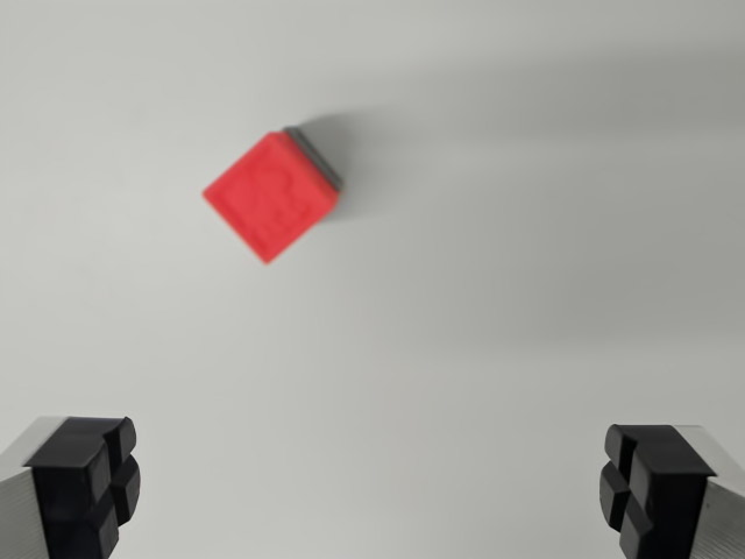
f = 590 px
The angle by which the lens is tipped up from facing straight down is 14 deg.
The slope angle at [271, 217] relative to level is 2 deg.
